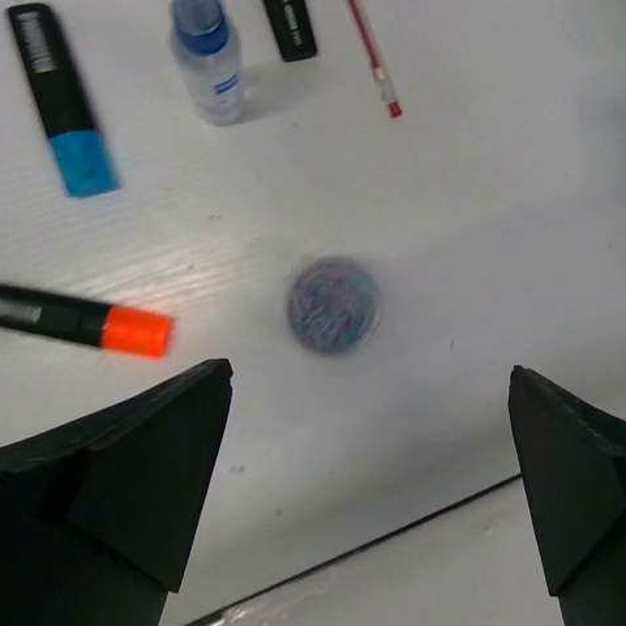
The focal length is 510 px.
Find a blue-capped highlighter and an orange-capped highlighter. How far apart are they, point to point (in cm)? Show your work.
Blue-capped highlighter: pixel (61, 101), depth: about 27.9 cm
Orange-capped highlighter: pixel (110, 326), depth: about 29.0 cm
Difference in the image plane: about 12.7 cm
Depth difference = 29.0 - 27.9 = 1.1 cm
Distance = sqrt(difference in the image plane^2 + depth difference^2) = sqrt(12.7^2 + 1.1^2) = 12.7 cm
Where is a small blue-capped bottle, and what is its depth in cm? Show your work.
Pixel: (206, 42)
Edge pixels: (179, 64), (240, 58)
Size in pixels = sqrt((240 - 179)^2 + (64 - 58)^2) = 61 px
Actual size: about 2.8 cm
Distance = focal length * actual size / size in pixels = 510 * 2.8 / 61 = 23.4 cm
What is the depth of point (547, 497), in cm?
11.2
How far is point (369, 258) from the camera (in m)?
0.34
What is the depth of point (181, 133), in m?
0.31
